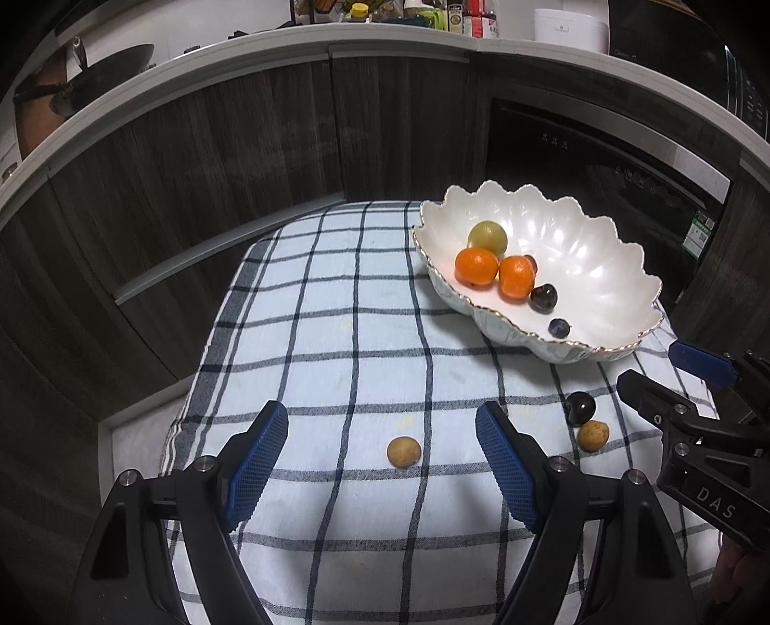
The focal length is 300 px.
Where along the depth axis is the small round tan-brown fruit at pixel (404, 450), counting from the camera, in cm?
approx. 18.5 cm
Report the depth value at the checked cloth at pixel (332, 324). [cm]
approx. 28.5 cm
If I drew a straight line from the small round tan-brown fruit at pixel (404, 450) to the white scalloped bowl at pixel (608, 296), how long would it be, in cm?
approx. 29.5 cm
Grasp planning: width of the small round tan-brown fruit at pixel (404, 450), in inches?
approx. 0.9 in
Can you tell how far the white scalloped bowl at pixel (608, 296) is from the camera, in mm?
approx. 277 mm
